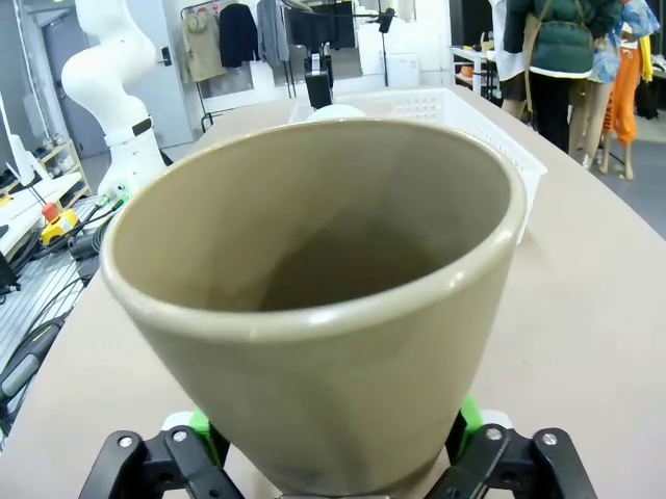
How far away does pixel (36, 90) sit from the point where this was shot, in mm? 3058 millimetres.
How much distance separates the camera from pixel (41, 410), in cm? 20.9 centimetres.
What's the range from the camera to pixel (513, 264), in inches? 11.1 inches.
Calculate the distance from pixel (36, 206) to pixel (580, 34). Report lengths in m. 2.188 metres.
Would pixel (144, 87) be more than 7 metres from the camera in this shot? No.
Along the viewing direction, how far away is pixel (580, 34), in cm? 122.6 centimetres.
